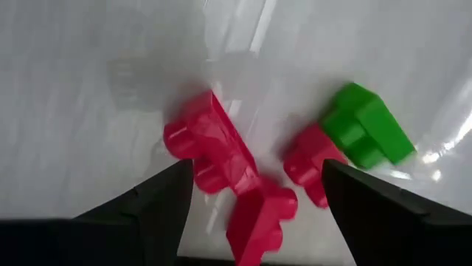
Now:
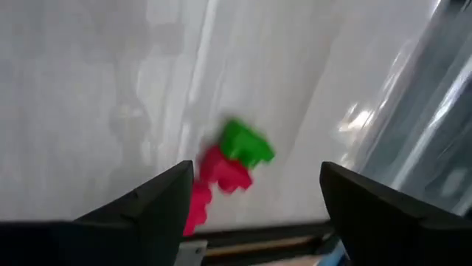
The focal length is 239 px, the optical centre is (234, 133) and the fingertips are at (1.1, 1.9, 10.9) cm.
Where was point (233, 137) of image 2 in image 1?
[357, 109]
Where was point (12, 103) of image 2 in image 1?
out of view
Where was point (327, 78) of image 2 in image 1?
out of view
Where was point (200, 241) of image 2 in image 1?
out of view
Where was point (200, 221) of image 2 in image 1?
[270, 247]
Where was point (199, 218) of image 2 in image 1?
[272, 241]
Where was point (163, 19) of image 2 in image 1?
out of view
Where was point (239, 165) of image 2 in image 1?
[350, 161]
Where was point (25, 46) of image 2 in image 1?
out of view
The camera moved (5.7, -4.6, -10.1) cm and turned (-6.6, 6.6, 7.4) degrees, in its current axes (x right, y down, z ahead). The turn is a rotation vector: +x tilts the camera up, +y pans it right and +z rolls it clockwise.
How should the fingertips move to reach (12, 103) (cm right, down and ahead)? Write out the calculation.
Same point in image 1: out of view, so can't triangulate
Depth: about 19.9 cm
Right of the camera: about -18.7 cm
Down from the camera: about -2.6 cm
From the fingertips = (right, down, depth) - fingertips = (-18.7, -2.6, 19.9) - (1.1, 1.9, 10.9) = (-19.8, -4.5, 9.0) cm
Between the fingers? no
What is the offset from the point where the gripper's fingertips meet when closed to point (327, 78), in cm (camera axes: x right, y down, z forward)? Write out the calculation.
Same point in image 1: out of view, so can't triangulate
Depth: about 31.2 cm
Right of the camera = (x - centre x) * depth / focal length = (327 - 234) * 31.2 / 239 = 12.1 cm
Down from the camera = (y - centre y) * depth / focal length = (78 - 133) * 31.2 / 239 = -7.2 cm
From the fingertips = (right, down, depth) - fingertips = (12.1, -7.2, 31.2) - (1.1, 1.9, 10.9) = (11.0, -9.1, 20.3) cm
Between the fingers? no
